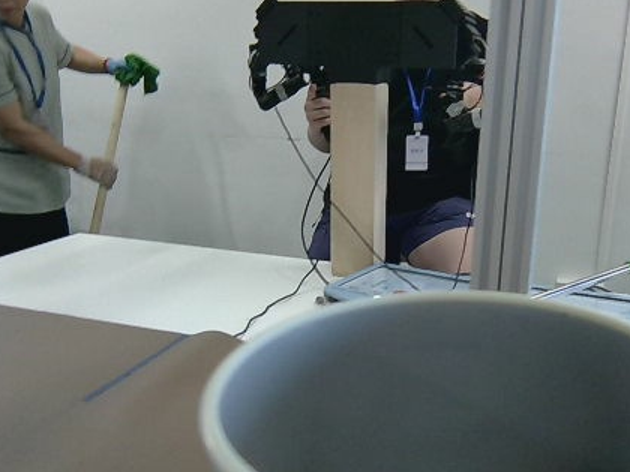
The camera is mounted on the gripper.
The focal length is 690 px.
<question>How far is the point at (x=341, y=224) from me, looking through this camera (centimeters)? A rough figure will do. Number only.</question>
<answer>142</answer>
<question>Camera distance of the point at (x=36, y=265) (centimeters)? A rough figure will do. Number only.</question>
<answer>153</answer>
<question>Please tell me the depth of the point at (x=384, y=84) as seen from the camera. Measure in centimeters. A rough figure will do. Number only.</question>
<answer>139</answer>
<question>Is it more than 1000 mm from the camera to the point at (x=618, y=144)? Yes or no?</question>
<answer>yes</answer>
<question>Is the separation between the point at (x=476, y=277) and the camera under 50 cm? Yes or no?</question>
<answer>no</answer>
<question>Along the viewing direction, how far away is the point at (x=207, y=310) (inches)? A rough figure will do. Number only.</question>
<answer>50</answer>
